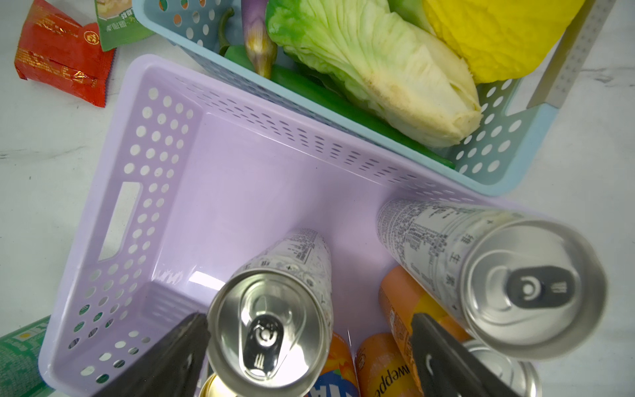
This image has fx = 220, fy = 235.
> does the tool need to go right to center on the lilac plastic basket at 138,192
No
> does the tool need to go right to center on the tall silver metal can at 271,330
No
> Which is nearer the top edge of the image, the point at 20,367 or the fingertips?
The fingertips
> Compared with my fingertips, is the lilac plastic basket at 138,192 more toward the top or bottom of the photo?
Top
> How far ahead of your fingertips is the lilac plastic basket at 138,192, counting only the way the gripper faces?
Approx. 11.9 cm
